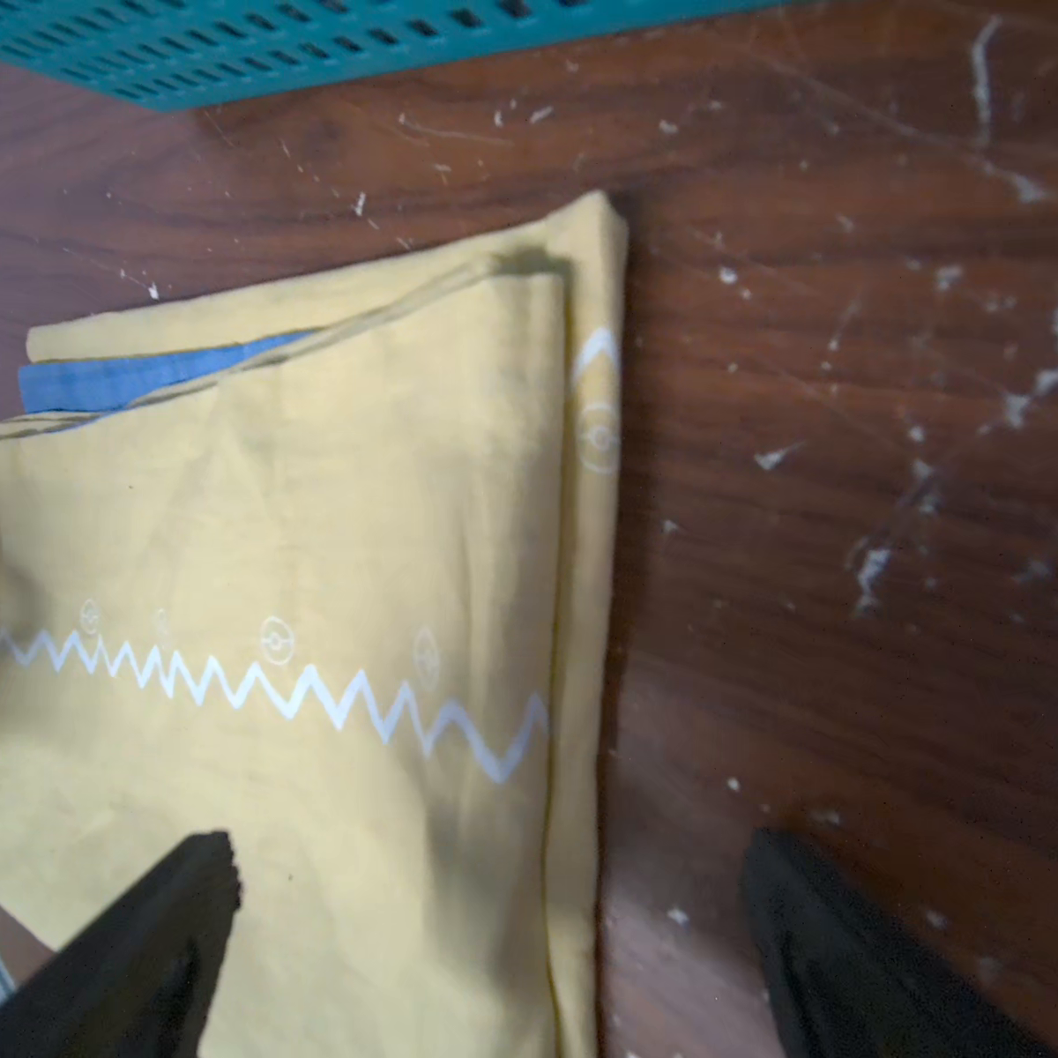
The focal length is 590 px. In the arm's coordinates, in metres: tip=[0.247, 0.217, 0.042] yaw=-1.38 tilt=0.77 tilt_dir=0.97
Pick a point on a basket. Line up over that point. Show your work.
Basket: at (160, 53)
Where the gripper would land: (514, 821)
Offset right in the picture: about -0.096 m
Offset up in the picture: about 0.172 m
Picture right, in the arm's axes = (cos(yaw), sin(yaw)) = (cos(-1.38), sin(-1.38)) = (0.190, -0.982)
Picture up, in the arm's axes = (-sin(yaw), cos(yaw)) = (0.982, 0.190)
Move = offset right * picture right + offset up * picture up = -0.096 * (0.190, -0.982) + 0.172 * (0.982, 0.190) = (0.151, 0.127) m
Goal = tip + move = (0.247, 0.217) + (0.151, 0.127) = (0.398, 0.344) m
Distance to move = sqrt(0.151^2 + 0.127^2) = 0.197 m
Lined up before moving (within 0.02 m)? 0.197 >= 0.02, so no
